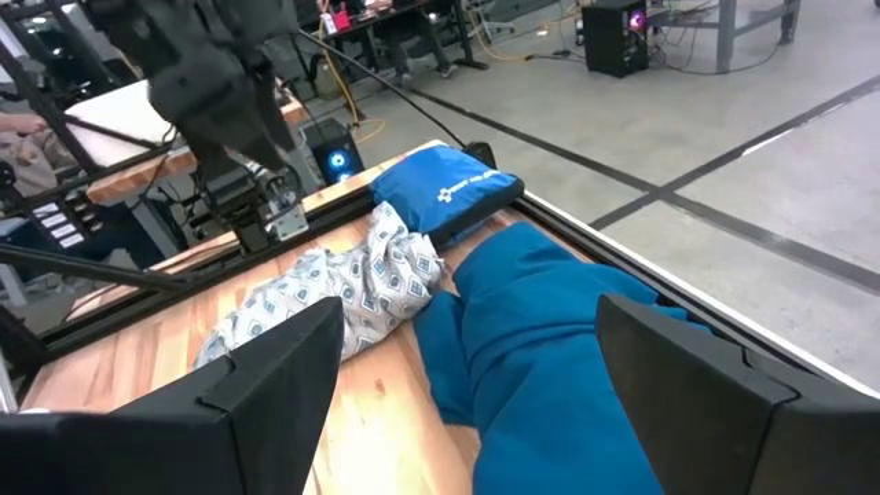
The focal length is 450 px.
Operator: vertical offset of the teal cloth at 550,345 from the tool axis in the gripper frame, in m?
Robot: Shift 0.134m down.
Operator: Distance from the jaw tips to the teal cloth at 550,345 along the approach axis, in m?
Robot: 0.195m.
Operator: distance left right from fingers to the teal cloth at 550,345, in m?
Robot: Best guess: 0.074m right.
